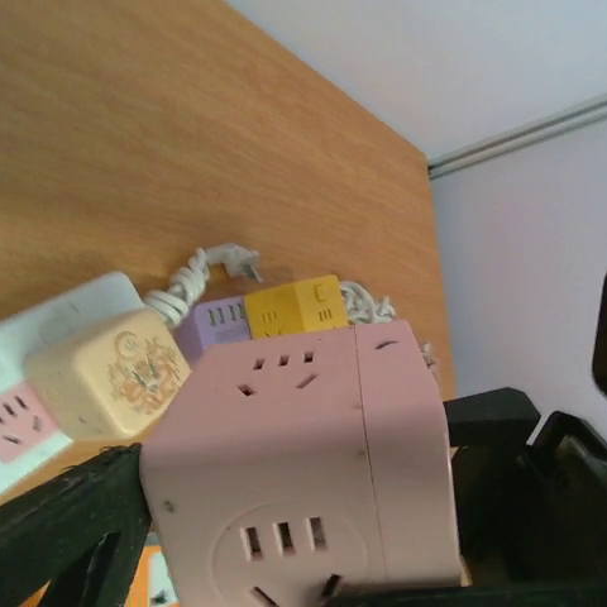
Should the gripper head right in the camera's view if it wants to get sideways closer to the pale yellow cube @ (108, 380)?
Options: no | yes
no
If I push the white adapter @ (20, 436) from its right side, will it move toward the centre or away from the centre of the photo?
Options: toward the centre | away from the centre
away from the centre
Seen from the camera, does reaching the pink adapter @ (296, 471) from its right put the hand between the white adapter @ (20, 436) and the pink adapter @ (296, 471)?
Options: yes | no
no
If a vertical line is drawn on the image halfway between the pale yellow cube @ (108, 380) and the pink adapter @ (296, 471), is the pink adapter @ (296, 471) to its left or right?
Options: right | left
right
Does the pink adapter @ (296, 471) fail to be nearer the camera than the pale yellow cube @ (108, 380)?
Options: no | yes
no
